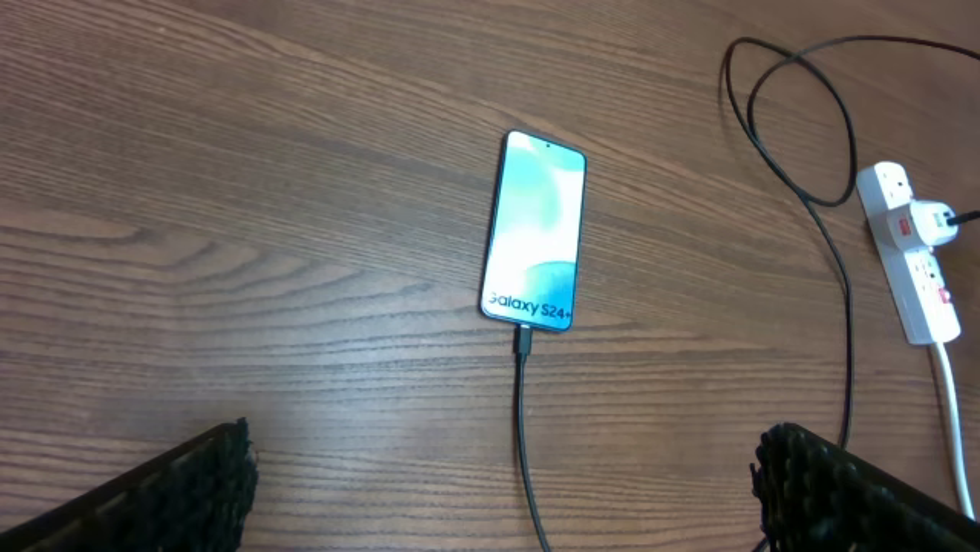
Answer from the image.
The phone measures 7.3 centimeters across.
